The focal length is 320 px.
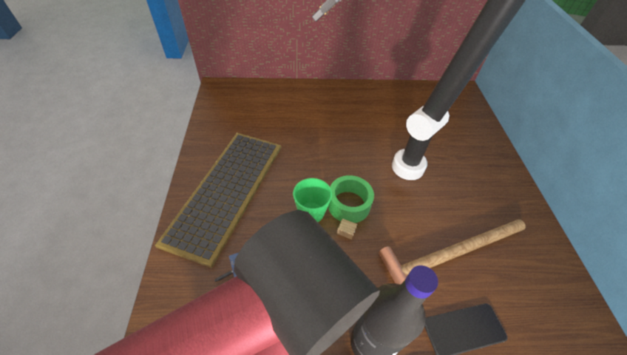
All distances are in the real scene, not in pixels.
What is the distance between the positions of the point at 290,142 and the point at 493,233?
53.3cm

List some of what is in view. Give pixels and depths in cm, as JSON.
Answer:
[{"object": "hammer", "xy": [448, 251], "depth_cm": 66.2}, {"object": "keyboard", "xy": [219, 201], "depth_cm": 72.9}, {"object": "bottle", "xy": [395, 315], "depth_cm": 38.8}, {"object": "cup", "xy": [313, 197], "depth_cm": 73.8}]

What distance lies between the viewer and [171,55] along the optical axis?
214.6 cm

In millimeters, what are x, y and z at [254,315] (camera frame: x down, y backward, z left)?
(93, -217, 40)

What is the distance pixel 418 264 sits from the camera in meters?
0.642

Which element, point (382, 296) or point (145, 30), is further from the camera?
point (145, 30)

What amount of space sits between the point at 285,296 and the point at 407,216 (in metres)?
0.588

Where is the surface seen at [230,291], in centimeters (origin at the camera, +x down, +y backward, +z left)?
(8.2, -23.2, 6.0)

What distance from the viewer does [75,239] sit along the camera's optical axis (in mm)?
1321

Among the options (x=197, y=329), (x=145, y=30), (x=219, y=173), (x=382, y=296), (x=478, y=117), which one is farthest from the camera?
(x=145, y=30)

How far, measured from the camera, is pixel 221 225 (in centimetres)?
68.7

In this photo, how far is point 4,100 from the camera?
1833mm

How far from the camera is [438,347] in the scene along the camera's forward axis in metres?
0.565

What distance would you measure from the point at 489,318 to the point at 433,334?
0.384 ft

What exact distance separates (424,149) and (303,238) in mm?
598

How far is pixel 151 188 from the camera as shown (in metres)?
1.499

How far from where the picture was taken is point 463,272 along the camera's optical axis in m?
0.663

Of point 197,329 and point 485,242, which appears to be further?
point 485,242
